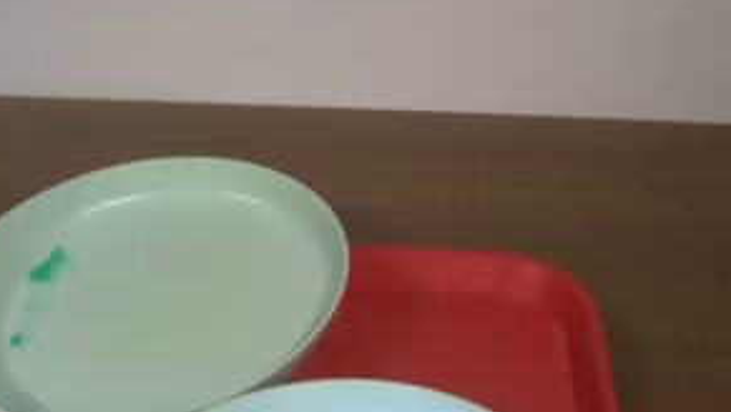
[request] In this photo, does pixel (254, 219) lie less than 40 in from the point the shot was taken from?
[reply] Yep
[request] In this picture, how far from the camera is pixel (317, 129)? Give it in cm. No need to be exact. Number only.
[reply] 60
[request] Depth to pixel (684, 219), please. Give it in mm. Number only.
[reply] 479
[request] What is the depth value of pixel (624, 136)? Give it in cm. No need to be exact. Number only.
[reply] 58
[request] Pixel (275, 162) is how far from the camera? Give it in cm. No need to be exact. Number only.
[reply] 55
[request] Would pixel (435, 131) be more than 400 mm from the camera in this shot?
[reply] Yep
